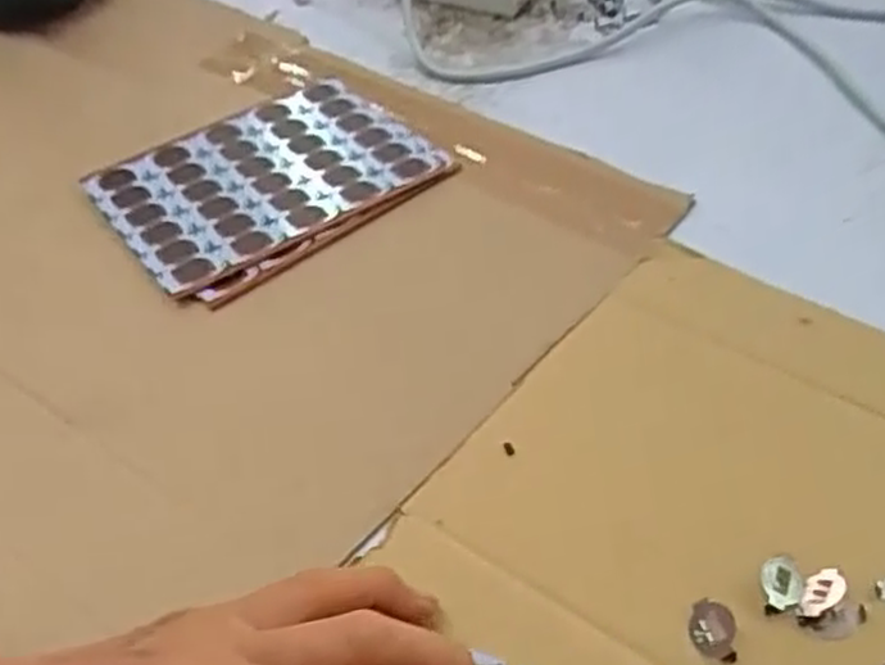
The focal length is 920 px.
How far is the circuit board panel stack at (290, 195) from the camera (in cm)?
46.5
